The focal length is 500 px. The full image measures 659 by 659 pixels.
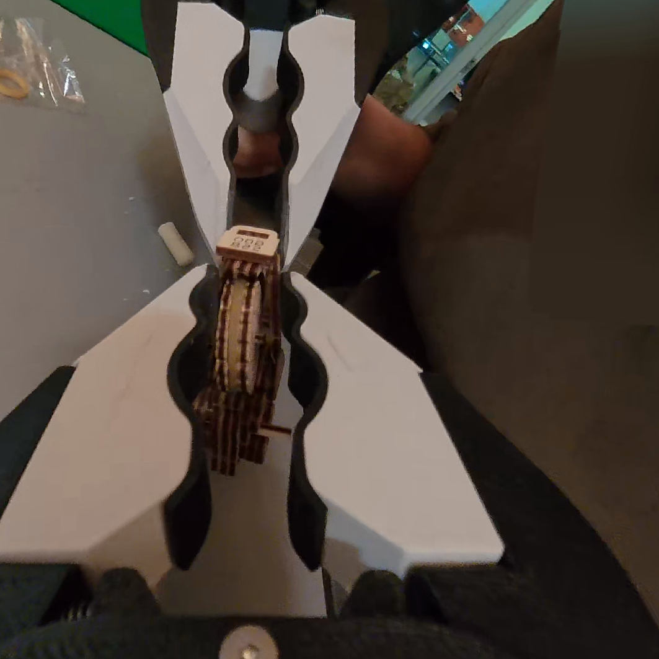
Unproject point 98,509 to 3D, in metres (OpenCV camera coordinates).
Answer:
(-0.032, 0.025, 0.065)

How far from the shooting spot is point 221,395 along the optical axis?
0.14m

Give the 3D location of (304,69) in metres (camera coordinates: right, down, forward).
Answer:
(-0.011, -0.091, 0.173)

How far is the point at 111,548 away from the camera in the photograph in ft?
0.20

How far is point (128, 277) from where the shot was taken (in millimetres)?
227

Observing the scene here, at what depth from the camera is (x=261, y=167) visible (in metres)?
0.24

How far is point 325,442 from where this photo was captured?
8.0 centimetres

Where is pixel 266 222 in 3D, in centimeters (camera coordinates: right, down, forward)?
(-5.0, -7.8, 35.4)

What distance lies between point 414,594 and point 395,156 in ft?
1.16

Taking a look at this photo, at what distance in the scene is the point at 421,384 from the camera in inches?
3.73

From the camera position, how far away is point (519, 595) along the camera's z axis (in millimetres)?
64

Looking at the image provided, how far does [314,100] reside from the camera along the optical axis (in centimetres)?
17.0

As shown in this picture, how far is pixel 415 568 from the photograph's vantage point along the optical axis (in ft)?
0.22
